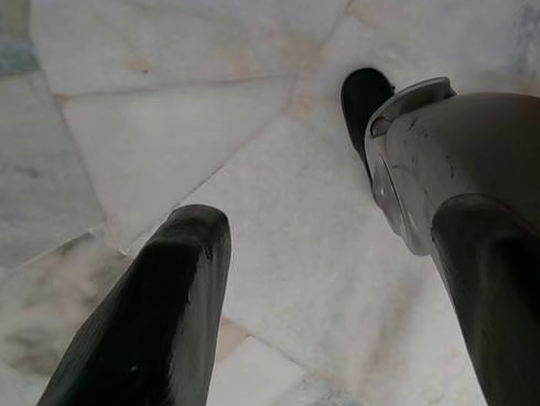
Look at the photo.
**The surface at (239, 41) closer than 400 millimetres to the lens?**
No.

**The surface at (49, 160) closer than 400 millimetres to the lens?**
No.

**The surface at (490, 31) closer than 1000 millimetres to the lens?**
Yes.

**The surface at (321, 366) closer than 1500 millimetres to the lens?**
Yes.

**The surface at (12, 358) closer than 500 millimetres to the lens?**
No.

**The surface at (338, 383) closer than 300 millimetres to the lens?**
No.

